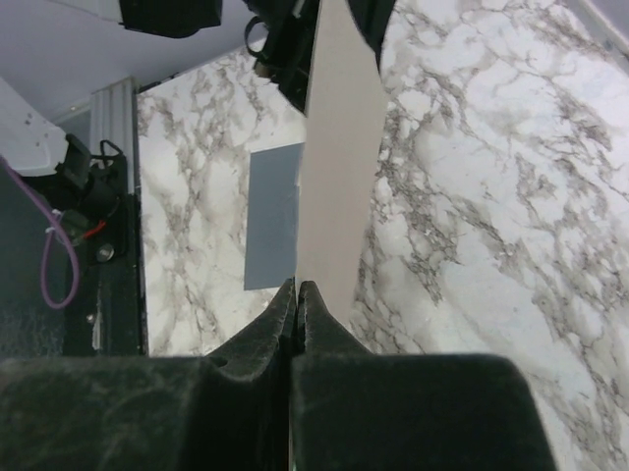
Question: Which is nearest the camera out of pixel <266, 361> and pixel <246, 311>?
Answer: pixel <266, 361>

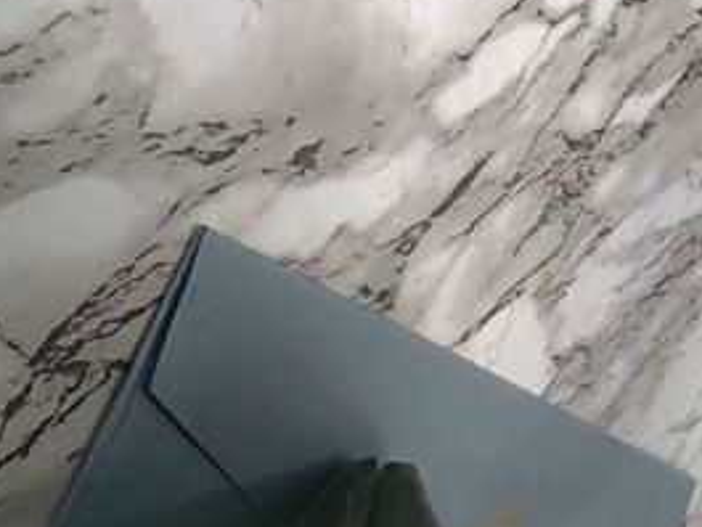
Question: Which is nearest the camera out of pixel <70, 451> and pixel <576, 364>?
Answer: pixel <70, 451>

